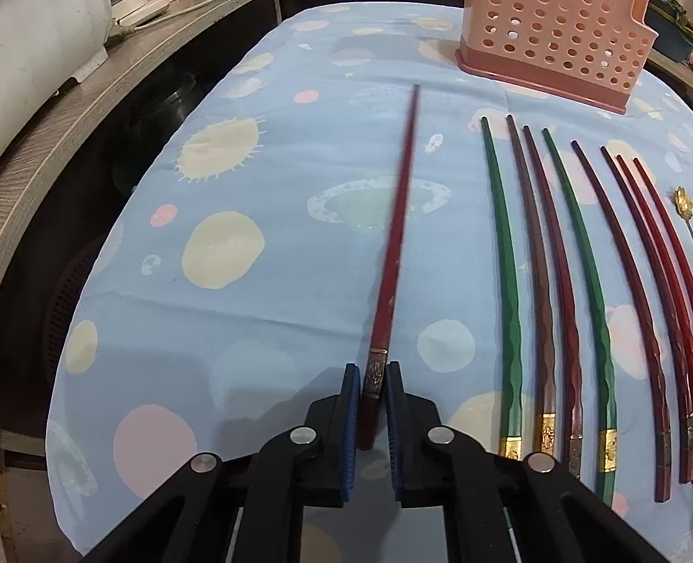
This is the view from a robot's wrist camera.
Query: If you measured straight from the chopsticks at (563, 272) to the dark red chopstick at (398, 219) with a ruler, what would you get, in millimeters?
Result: Around 89 millimeters.
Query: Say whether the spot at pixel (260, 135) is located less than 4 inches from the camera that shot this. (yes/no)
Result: No
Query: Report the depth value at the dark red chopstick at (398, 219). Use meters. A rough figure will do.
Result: Approximately 0.16 meters.
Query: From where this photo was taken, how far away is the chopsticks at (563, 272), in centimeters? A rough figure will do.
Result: 14 centimeters, roughly.
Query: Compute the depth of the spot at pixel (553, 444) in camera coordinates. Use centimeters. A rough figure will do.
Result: Approximately 10 centimeters.
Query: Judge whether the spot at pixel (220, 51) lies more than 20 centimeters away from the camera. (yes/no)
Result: Yes
